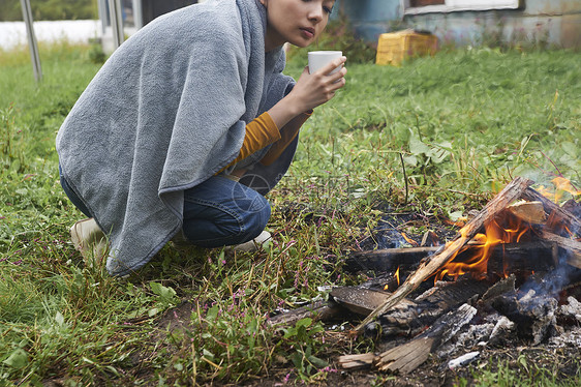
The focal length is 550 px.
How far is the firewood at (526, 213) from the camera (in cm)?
213.3
